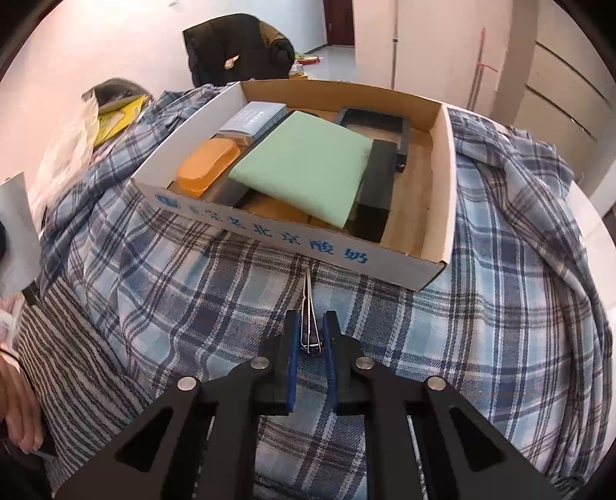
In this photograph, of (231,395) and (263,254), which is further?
(263,254)

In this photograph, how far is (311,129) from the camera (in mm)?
155

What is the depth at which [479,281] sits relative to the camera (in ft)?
0.395

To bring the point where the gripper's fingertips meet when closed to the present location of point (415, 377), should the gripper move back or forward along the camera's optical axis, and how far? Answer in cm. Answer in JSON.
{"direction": "back", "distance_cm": 2.3}

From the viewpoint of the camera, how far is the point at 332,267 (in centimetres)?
14.1

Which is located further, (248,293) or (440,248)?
(248,293)

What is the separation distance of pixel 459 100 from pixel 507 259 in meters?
1.534

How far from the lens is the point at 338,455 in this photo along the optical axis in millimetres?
91

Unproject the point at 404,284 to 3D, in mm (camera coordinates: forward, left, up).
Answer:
(125, -55, -15)

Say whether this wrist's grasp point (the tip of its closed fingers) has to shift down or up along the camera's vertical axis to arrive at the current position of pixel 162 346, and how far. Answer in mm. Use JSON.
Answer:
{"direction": "down", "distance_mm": 22}

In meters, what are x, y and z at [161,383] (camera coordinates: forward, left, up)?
(0.108, 0.089, -0.077)

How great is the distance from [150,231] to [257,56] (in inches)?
52.12

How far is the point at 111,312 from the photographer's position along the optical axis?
138 millimetres

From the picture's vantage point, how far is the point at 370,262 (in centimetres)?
11.9

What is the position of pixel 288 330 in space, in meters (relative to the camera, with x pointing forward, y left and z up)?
(0.102, 0.008, -0.033)

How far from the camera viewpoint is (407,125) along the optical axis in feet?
0.583

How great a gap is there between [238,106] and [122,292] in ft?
0.797

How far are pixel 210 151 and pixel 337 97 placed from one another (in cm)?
14.1

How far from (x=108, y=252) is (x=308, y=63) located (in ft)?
10.515

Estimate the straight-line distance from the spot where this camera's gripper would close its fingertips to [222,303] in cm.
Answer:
5.6

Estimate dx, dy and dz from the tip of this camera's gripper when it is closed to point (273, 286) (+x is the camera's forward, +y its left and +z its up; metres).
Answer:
(0.012, 0.021, 0.019)

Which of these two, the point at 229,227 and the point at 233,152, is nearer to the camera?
the point at 229,227

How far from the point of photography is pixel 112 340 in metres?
0.125

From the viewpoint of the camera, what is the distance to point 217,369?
119 millimetres

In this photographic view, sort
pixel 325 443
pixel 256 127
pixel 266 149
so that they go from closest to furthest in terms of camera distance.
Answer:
1. pixel 325 443
2. pixel 266 149
3. pixel 256 127

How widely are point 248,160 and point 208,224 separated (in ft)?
0.220

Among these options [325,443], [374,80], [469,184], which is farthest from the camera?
[374,80]
